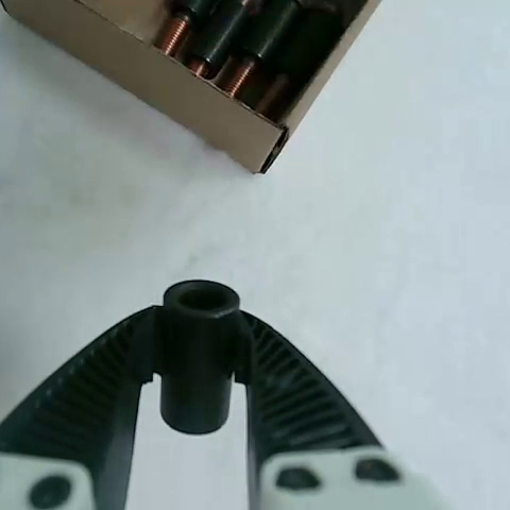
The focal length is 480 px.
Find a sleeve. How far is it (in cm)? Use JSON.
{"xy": [201, 374], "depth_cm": 12.9}
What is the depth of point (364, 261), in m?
0.231
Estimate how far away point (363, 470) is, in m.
0.077
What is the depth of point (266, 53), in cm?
22.1
